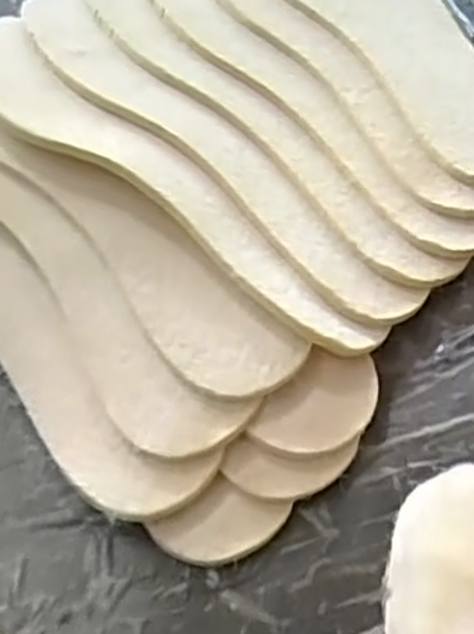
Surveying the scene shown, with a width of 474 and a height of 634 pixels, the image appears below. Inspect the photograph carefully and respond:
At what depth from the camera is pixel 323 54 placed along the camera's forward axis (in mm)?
444

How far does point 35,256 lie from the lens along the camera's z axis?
1.271 ft

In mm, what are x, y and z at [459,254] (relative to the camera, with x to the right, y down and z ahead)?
(106, -30, 379)

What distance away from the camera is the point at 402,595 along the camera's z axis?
0.309 metres

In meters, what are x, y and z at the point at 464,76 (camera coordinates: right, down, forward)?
(0.129, -0.136, 0.439)

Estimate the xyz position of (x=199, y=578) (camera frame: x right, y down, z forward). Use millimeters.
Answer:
(-13, 100, 337)

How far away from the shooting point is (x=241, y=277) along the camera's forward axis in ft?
1.155

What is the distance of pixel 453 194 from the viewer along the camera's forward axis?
0.393 m

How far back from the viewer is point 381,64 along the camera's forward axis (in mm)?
437

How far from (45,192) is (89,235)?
0.033 metres

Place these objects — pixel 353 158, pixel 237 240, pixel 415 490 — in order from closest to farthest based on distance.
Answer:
1. pixel 415 490
2. pixel 237 240
3. pixel 353 158

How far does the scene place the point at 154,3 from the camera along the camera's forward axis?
45.8 centimetres

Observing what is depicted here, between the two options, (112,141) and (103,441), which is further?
(112,141)

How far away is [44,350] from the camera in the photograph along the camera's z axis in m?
0.369

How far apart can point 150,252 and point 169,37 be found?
0.139 m

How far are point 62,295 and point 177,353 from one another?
0.065 meters

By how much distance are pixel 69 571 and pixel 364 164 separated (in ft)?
0.743

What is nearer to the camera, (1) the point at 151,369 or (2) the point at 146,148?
(1) the point at 151,369

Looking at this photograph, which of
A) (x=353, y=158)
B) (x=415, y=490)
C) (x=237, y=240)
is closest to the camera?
(x=415, y=490)

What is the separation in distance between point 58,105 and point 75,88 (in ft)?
0.049

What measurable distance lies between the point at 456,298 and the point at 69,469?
187mm

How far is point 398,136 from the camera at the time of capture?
16.12 inches

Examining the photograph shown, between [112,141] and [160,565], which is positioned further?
[112,141]
